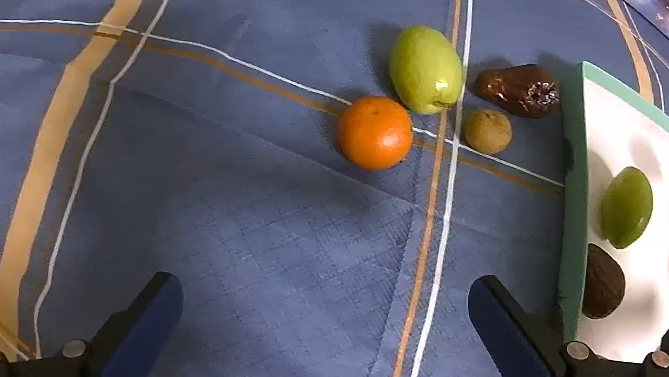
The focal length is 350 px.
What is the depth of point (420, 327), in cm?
15.0
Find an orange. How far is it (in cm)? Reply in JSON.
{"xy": [374, 126], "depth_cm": 15.0}
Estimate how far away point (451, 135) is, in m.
0.182
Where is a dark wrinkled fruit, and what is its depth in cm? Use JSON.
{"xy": [527, 91], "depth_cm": 17.1}
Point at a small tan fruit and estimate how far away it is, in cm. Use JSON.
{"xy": [486, 129], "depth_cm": 16.4}
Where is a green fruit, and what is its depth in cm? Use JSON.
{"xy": [424, 66], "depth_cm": 15.8}
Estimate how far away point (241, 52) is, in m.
0.185
